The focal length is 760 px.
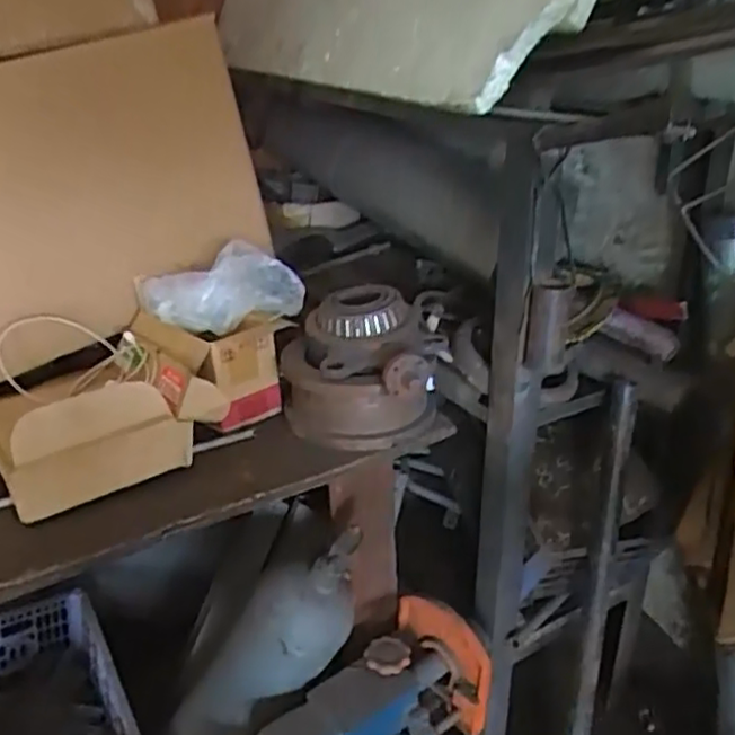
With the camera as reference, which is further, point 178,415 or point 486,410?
point 486,410

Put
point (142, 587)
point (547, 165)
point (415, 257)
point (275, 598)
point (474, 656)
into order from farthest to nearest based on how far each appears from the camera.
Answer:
point (142, 587) > point (415, 257) > point (474, 656) > point (275, 598) > point (547, 165)

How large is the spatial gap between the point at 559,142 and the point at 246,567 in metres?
1.039

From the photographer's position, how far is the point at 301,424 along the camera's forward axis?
3.494 ft

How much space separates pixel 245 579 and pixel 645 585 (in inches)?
31.28

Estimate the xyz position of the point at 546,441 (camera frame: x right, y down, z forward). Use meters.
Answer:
(0.324, 0.134, 1.374)

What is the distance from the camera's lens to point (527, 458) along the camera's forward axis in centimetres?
113.0

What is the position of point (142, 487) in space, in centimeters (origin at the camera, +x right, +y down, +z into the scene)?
(-28.2, 15.1, 95.1)

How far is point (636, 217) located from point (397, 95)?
0.509m

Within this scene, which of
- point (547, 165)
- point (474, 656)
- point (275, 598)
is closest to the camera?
point (547, 165)

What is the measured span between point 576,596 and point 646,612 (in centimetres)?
26.8

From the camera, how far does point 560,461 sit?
4.538 ft

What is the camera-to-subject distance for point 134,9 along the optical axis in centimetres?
102.5

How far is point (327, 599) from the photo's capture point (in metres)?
1.050

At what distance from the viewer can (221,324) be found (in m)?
1.105

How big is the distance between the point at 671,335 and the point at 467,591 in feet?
1.978

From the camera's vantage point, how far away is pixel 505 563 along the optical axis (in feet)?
3.840

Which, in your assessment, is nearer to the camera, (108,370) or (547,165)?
(547,165)

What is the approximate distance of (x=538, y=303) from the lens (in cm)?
95.7

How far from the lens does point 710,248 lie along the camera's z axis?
1.064m

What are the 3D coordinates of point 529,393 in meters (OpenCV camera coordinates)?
(0.226, 0.037, 1.058)

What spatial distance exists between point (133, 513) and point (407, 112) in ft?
2.152

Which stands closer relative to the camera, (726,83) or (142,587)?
(726,83)
